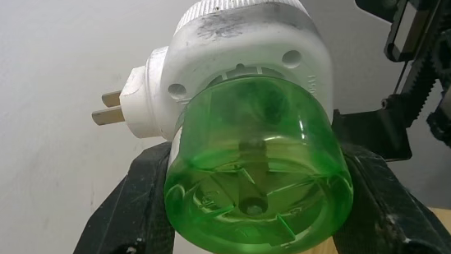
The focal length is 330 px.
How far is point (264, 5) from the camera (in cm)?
8.8
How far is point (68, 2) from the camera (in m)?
0.193
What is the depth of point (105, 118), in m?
0.113
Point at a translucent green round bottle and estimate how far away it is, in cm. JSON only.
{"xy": [259, 182], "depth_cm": 6.7}
